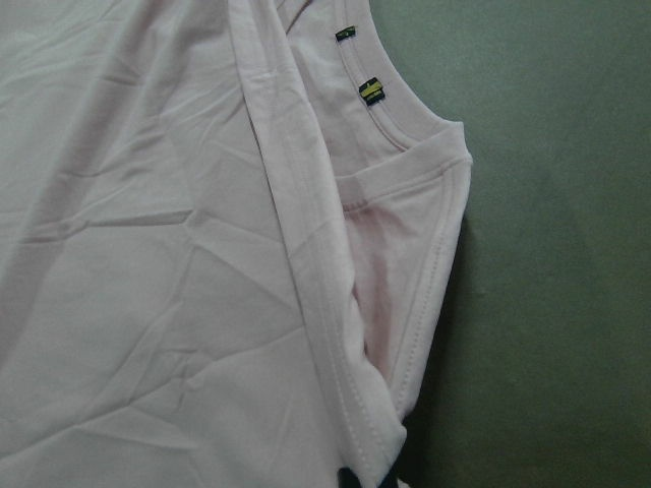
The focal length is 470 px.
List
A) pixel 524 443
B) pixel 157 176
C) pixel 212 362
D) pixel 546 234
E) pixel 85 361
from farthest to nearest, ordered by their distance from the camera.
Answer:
pixel 157 176
pixel 85 361
pixel 212 362
pixel 546 234
pixel 524 443

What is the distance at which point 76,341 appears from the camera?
0.267 meters

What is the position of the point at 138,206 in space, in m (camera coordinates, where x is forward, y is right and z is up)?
(0.286, -0.114, 0.022)

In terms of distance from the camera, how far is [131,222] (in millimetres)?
284

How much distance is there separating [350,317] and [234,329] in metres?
0.073

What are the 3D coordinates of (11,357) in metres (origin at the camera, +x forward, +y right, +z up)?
(0.274, -0.184, -0.067)

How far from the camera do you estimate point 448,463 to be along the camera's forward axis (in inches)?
7.83

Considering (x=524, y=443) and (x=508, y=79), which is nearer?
(x=524, y=443)

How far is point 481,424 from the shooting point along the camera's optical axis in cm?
20.0

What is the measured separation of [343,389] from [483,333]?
0.230ft

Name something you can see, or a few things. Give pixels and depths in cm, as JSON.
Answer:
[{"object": "sleeve hem", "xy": [440, 264], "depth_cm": 21.6}]

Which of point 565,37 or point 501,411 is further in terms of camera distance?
point 565,37

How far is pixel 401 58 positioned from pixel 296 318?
160 mm

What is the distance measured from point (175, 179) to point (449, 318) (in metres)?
0.179

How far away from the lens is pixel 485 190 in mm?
233

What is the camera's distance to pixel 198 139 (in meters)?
0.292

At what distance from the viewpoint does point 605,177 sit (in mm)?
220

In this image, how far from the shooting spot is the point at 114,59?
0.336 metres
